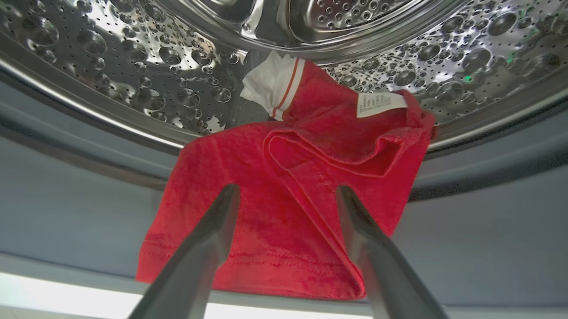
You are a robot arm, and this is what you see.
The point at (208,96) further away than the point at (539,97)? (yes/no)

Yes

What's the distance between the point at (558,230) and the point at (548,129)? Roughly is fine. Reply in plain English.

Close to 77 millimeters.

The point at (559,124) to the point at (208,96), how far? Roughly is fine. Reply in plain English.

Close to 355 millimeters.

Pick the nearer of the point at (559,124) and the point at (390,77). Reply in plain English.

The point at (559,124) is the nearer one.

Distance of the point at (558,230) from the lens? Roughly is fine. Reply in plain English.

152 millimeters, roughly.

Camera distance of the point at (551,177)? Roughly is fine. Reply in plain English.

Approximately 164 millimeters.

